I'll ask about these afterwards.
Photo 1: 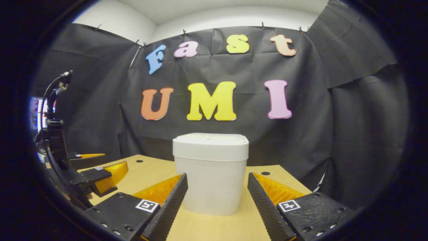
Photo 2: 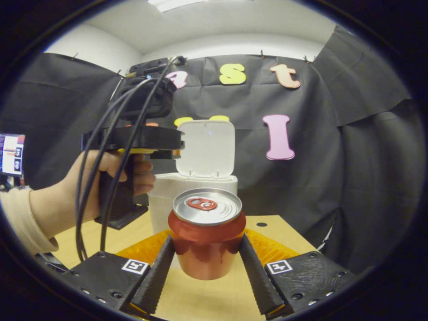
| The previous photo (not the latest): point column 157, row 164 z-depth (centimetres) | 79 |
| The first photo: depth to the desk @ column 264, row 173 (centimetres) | 68 |
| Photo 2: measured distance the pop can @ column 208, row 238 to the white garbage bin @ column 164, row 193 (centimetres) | 22 |
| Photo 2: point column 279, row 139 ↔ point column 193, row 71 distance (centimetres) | 90 |
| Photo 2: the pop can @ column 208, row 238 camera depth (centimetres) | 9 |
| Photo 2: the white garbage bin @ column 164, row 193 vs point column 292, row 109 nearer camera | white garbage bin @ column 164, row 193 |
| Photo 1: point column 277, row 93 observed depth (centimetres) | 76 |
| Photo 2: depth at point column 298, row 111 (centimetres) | 75 |
